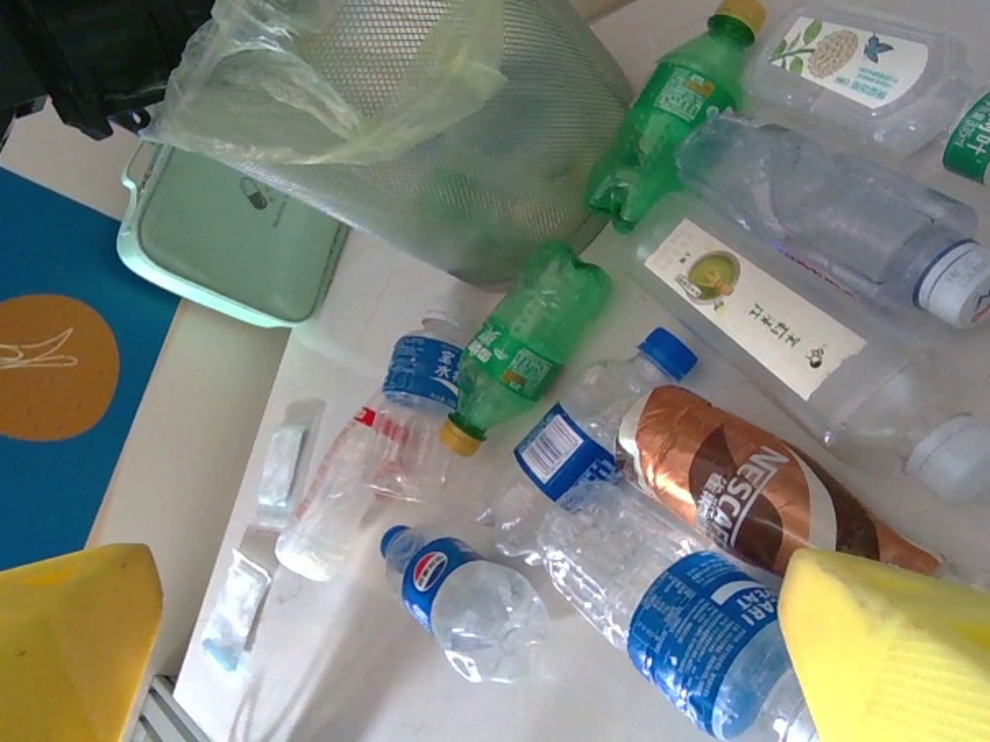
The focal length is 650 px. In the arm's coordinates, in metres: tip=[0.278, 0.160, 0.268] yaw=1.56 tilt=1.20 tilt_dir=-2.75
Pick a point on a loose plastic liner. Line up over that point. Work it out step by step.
Loose plastic liner: at (325, 69)
Spot straight below the gripper: (946, 691)
Offset right in the image ≈ -0.124 m
Offset up in the image ≈ 0.272 m
Image right, in the arm's axes = (cos(yaw), sin(yaw)) = (cos(1.56), sin(1.56)) = (0.011, 1.000)
Image up, in the arm's axes = (-sin(yaw), cos(yaw)) = (-1.000, 0.011)
Move = offset right · image right + offset up · image up = -0.124 · (0.011, 1.000) + 0.272 · (-1.000, 0.011) = (-0.273, -0.121) m
New position = tip + move = (0.278, 0.160) + (-0.273, -0.121) = (0.005, 0.039) m
Distance to move = √((-0.273)² + (-0.121)²) = 0.299 m
Lined up before the move (within 0.02 m)? 0.299 ≥ 0.02, so no
